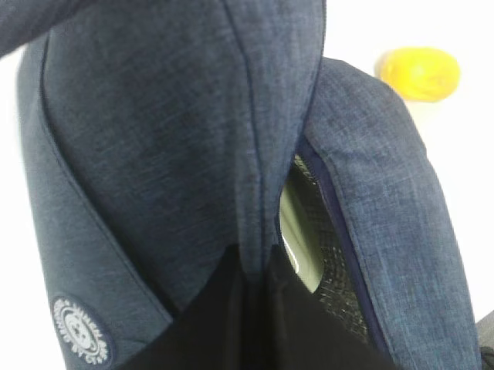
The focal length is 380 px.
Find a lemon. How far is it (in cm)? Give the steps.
Position in the image: (422, 73)
Endpoints: (419, 48), (419, 100)
Apparent size = 100 - 48 = 52 px
Physical size ~ 4.5 cm
Depth = focal length * physical size / apparent size = 380 * 4.5 / 52 = 32.9 cm
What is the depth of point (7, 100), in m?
0.259
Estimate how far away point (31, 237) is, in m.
0.271
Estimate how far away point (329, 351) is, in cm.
6.5
